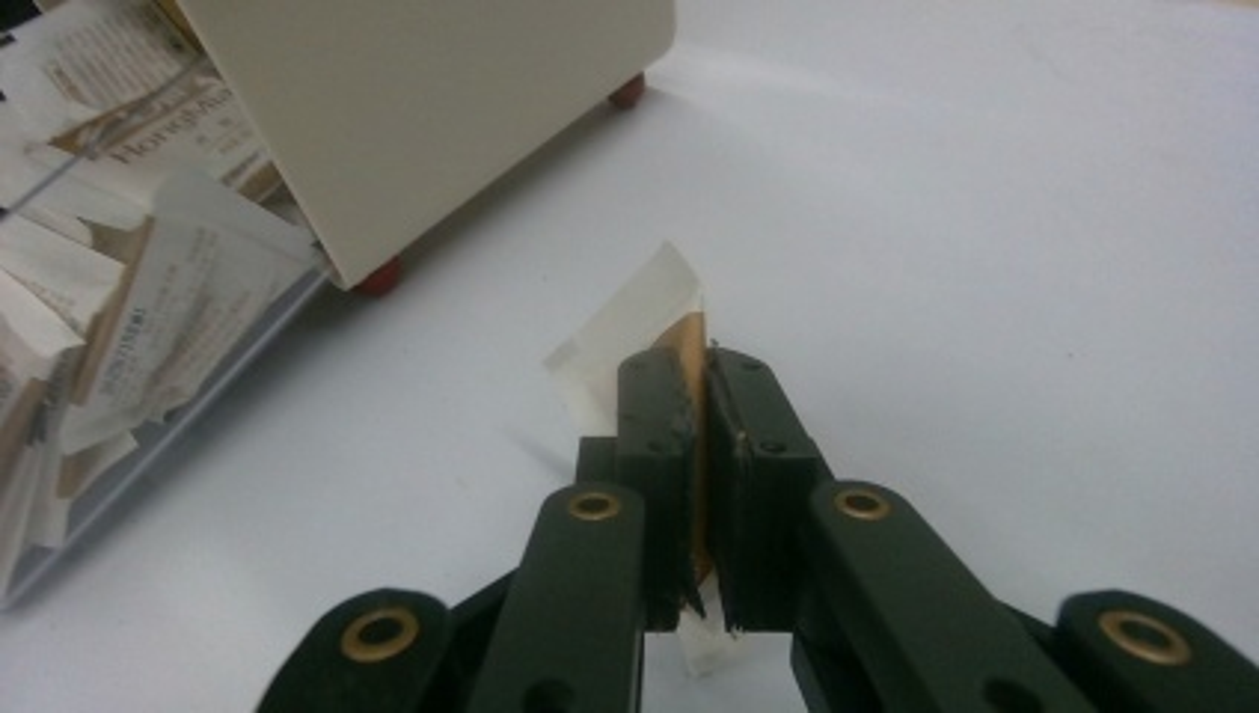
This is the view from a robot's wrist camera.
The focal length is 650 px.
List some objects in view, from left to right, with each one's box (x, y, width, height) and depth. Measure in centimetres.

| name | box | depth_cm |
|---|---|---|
| white paper packet | [0, 0, 196, 140] | 17.9 |
| clear plastic tray | [0, 270, 330, 339] | 14.7 |
| white paper packet | [0, 217, 125, 119] | 13.9 |
| white paper packet | [0, 101, 145, 143] | 15.0 |
| white paper packet | [24, 434, 113, 113] | 14.0 |
| white paper packet | [27, 62, 252, 146] | 15.7 |
| white paper packet | [56, 220, 161, 235] | 13.7 |
| white paper packet | [148, 172, 170, 247] | 15.3 |
| beige box | [178, 0, 496, 285] | 15.9 |

